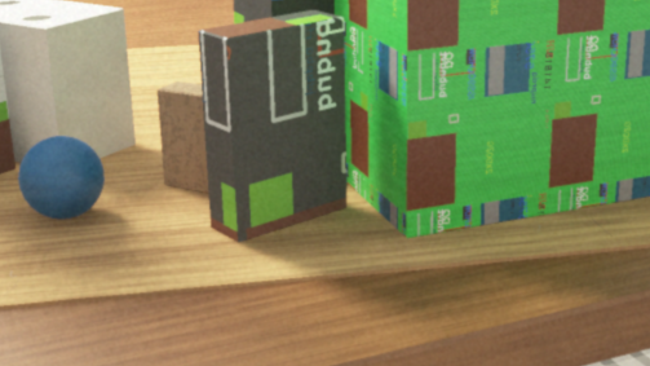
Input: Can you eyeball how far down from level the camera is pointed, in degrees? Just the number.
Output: 21
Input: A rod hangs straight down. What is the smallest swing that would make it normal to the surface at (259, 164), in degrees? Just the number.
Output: 90
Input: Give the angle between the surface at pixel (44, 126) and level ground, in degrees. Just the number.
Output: 90
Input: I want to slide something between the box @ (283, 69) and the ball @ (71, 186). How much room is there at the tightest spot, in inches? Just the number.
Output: 2.2
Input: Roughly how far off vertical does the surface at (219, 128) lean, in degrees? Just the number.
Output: 0
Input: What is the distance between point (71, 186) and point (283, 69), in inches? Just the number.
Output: 4.5
